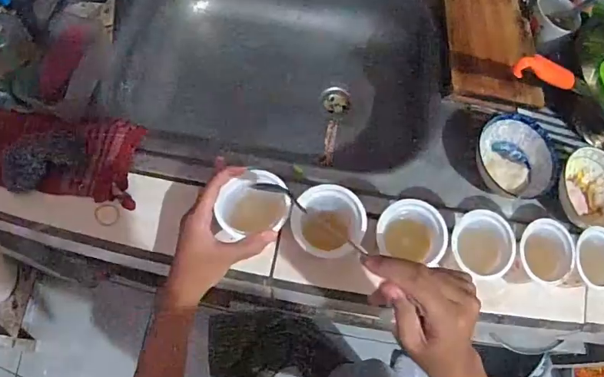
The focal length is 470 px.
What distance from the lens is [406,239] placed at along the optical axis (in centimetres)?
49.4

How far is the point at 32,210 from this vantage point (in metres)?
0.522

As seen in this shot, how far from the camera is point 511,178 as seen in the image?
565 millimetres

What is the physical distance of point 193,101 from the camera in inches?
29.57

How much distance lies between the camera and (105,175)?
1.729 ft

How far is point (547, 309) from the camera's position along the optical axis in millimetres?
510

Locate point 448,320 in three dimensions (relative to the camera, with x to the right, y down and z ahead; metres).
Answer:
(0.100, 0.088, 0.301)

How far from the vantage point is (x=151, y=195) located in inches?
21.07

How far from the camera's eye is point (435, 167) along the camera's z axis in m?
0.585

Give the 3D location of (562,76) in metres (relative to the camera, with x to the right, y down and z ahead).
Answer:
(0.288, -0.120, 0.452)

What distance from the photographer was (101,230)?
0.516 m
